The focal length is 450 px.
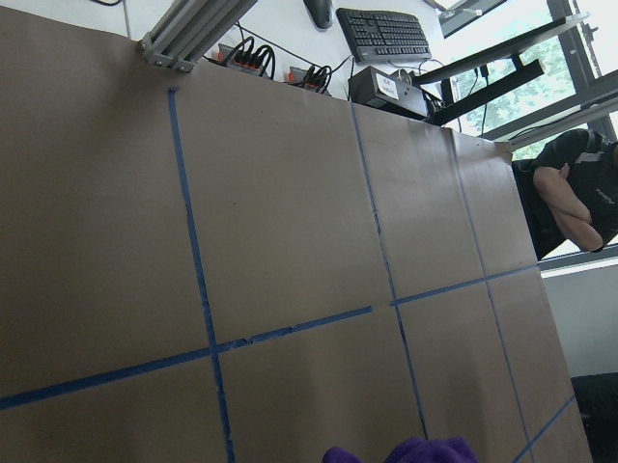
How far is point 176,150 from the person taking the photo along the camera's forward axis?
0.577 m

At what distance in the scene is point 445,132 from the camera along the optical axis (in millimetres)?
1170

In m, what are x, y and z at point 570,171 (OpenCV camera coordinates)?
(1.149, -0.278, 1.976)

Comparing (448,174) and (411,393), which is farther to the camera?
(448,174)

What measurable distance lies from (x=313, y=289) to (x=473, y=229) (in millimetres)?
623

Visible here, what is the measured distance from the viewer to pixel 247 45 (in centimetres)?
84.5

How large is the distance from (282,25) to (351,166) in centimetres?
37.5

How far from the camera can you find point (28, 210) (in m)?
0.440

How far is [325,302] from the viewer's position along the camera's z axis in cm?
69.7

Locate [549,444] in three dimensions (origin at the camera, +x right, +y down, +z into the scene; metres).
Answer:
(0.609, 0.533, 1.132)

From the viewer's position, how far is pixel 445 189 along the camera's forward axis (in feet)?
3.564

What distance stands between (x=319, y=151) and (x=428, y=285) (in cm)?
36.4

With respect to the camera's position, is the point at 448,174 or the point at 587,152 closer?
the point at 448,174

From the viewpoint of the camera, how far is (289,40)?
97.2cm

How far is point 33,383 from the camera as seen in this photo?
406 millimetres

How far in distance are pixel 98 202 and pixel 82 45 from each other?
0.628 feet

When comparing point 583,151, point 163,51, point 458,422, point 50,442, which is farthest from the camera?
point 583,151

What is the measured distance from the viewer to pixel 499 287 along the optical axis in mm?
1159

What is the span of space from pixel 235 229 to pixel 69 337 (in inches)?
9.61

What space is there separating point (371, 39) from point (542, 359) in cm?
99.0

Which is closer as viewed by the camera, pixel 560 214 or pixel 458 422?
pixel 458 422

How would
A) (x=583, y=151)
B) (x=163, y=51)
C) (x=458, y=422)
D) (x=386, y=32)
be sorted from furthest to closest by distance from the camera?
(x=583, y=151) > (x=386, y=32) > (x=458, y=422) > (x=163, y=51)

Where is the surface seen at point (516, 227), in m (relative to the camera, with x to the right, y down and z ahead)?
(0.623, -0.021, 1.354)
